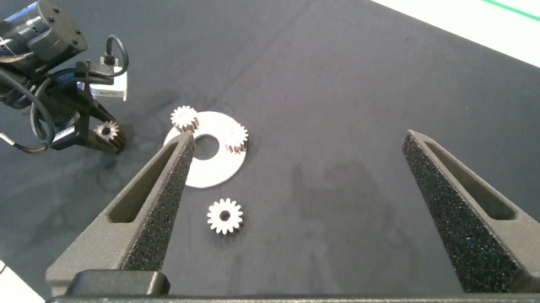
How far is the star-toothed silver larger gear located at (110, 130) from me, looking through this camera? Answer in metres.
0.444 m
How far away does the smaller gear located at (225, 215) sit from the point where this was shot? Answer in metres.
0.421 m
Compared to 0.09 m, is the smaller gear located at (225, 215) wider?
nope
